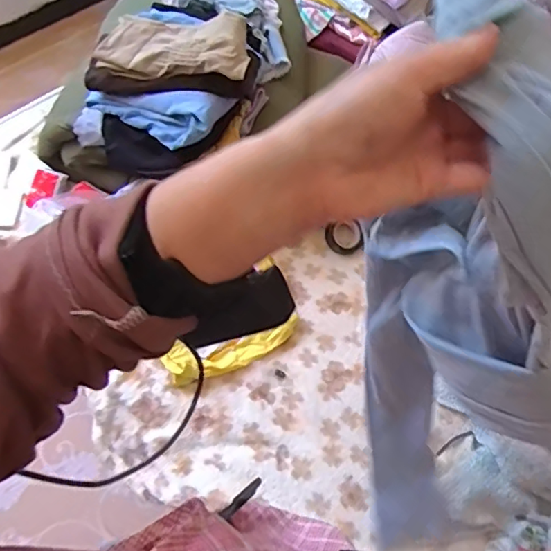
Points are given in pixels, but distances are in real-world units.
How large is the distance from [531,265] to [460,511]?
0.598 m

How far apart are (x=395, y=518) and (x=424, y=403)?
0.177 metres

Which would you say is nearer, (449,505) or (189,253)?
(189,253)

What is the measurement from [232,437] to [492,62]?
28.40 inches

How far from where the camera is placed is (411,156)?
0.908 feet

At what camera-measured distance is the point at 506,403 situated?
460mm

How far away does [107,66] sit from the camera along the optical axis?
85.6 cm

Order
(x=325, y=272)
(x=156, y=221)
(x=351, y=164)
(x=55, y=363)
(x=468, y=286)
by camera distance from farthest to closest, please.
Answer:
(x=325, y=272) → (x=468, y=286) → (x=55, y=363) → (x=156, y=221) → (x=351, y=164)

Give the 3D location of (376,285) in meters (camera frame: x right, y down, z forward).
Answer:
(0.114, 0.010, 0.617)

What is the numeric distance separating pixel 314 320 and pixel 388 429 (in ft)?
0.800

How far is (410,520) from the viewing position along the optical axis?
2.533ft

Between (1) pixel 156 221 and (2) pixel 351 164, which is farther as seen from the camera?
(1) pixel 156 221

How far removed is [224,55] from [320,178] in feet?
2.026

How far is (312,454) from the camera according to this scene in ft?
2.825

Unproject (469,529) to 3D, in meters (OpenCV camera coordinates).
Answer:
(0.271, 0.347, 0.801)

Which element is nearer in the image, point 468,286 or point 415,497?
point 468,286

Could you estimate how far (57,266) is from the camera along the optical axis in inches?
11.53

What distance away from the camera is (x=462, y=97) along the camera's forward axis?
259mm

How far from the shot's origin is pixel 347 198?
264mm

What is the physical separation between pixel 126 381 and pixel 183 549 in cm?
61.9

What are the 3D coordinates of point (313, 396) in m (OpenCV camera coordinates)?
(0.063, 0.186, 0.895)

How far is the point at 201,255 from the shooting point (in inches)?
11.25

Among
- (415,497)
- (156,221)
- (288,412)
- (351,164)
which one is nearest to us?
(351,164)
